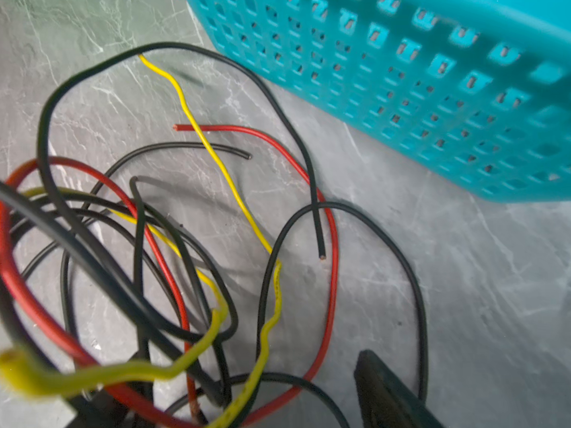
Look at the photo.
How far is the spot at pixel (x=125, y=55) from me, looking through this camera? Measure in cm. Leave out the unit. 17.3
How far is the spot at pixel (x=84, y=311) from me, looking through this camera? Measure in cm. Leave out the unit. 13.1
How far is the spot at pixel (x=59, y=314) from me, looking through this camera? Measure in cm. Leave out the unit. 13.0
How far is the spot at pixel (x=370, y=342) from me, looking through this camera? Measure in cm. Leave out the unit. 13.6
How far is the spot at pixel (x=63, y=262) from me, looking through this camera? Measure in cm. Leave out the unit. 13.6
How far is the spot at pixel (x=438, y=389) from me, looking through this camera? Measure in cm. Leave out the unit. 13.2
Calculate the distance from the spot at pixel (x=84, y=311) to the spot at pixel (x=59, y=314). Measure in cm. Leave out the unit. 1.4
